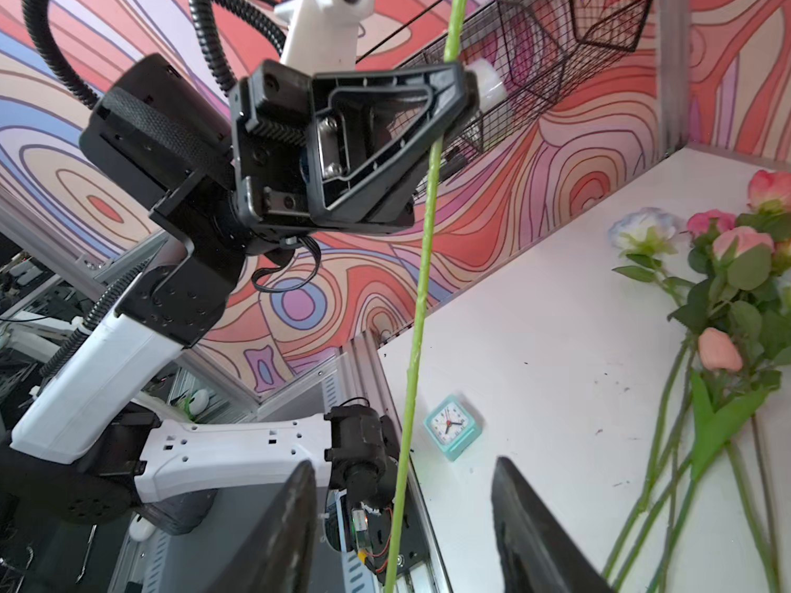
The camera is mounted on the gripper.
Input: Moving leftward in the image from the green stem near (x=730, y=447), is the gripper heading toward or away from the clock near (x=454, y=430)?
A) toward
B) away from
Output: A
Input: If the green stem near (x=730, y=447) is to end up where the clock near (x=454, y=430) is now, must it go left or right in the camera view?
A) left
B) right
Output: A
